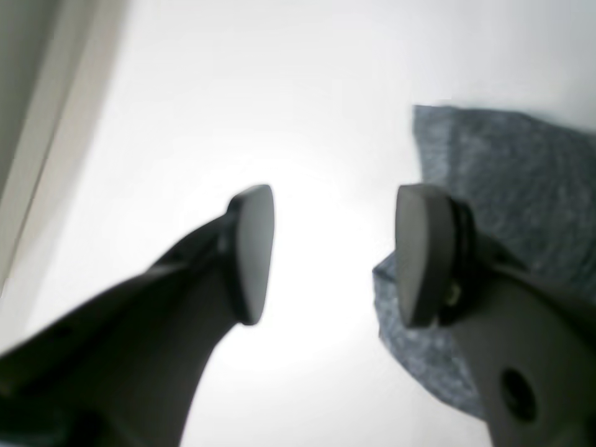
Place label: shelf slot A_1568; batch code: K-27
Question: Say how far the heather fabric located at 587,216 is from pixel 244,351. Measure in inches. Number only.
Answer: 10.0

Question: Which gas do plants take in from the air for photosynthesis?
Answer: Carbon dioxide

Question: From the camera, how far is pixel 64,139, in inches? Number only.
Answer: 16.5

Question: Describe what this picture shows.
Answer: Two dark gripper fingers reach over a plain white surface, with a piece of dark grey speckled fabric lying on the right side.

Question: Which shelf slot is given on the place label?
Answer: A_1568

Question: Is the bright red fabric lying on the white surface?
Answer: The fabric on the white surface is dark grey, not red.

